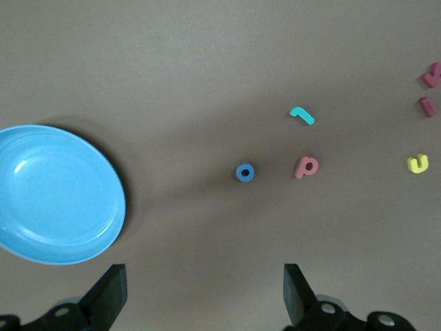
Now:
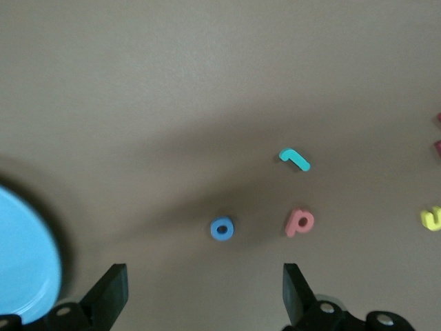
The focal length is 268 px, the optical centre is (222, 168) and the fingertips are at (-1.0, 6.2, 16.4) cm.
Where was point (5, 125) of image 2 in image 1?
[81, 94]
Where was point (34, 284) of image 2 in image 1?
[106, 214]
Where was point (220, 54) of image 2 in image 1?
[242, 31]
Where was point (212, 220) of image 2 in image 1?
[237, 165]
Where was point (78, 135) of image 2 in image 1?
[135, 99]
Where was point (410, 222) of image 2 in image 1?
[398, 167]
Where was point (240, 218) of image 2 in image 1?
[259, 164]
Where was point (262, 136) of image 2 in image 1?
[275, 97]
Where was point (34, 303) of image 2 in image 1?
[106, 229]
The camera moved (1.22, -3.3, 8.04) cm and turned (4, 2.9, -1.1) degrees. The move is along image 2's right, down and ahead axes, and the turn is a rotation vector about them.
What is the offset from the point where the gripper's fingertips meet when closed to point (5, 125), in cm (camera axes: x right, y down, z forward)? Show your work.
Match in image 1: (81, 94)
Lens distortion: small
Corrected for the turn = (81, 94) rotated by (-4, -2.9, 1.1) degrees = (67, 109)
Disparity in x = 67 − 5 = 62 px
Pixels from centre = 67 − 222 = -155 px
Depth = (focal length × move right − pixels from centre × move ahead) / disparity = (268 × 1.22 − (-155) × 8.04) / 62 = (326.96 − (-1246.2)) / 62 = 1573.16 / 62 = 25.4 cm
Right of the camera ≈ -20.9 cm
Down from the camera ≈ -4.1 cm
From the fingertips = (right, down, depth) − fingertips = (-20.9, -4.1, 25.4) − (-1.0, 6.2, 16.4) = (-19.9, -10.3, 9.0) cm
Between the fingers? no
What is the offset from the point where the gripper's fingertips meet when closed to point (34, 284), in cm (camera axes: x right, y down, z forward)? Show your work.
Match in image 1: (106, 214)
Lens distortion: small
Corrected for the turn = (106, 214) rotated by (-4, -2.9, 1.1) degrees = (87, 232)
Disparity in x = 87 − 34 = 53 px
Pixels from centre = 87 − 222 = -135 px
Depth = (focal length × move right − pixels from centre × move ahead) / disparity = (268 × 1.22 − (-135) × 8.04) / 53 = (326.96 − (-1085.4)) / 53 = 1412.36 / 53 = 26.6 cm
Right of the camera ≈ -18.9 cm
Down from the camera ≈ 11.6 cm
From the fingertips = (right, down, depth) − fingertips = (-18.9, 11.6, 26.6) − (-1.0, 6.2, 16.4) = (-17.9, 5.4, 10.2) cm
Between the fingers? no
